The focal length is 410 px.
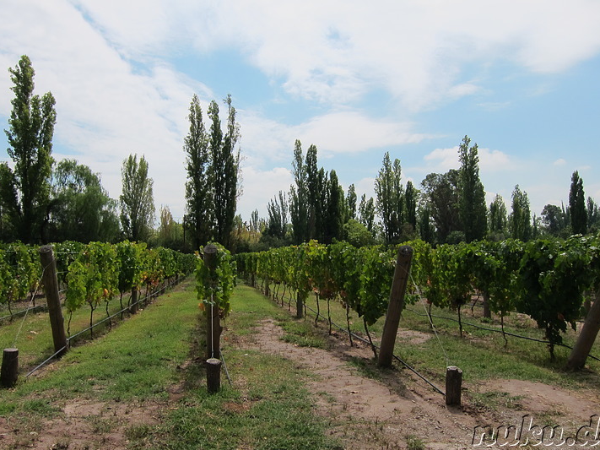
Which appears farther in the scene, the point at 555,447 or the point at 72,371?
the point at 72,371

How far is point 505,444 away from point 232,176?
123 feet

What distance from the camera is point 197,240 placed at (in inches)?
1508

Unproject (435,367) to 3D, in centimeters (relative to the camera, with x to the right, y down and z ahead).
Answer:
(203, 213, 620)

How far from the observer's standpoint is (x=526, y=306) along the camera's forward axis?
23.8 ft

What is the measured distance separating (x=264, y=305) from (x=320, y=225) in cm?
2971

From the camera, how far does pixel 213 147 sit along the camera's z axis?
1567 inches

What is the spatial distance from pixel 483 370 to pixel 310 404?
118 inches

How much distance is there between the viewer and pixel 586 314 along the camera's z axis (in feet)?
21.4

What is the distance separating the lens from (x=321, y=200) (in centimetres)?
4488

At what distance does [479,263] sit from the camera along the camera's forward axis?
32.4ft

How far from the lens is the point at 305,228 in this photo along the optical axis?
45103 mm

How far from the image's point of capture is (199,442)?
3.51 m

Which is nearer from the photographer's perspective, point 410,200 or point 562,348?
point 562,348

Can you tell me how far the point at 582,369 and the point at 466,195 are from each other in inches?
1456

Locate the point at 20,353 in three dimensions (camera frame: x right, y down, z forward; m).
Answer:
(-4.78, 2.20, 6.87)

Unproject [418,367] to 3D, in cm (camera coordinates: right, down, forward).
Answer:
(180, 216, 628)

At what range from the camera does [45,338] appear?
8.20 m

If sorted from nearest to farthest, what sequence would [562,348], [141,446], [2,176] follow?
[141,446] → [562,348] → [2,176]

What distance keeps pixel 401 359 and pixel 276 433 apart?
3514mm

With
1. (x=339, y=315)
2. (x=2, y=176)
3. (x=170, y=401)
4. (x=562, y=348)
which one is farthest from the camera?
(x=2, y=176)

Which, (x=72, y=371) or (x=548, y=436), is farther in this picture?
(x=72, y=371)

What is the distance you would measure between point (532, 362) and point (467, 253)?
12.9 feet
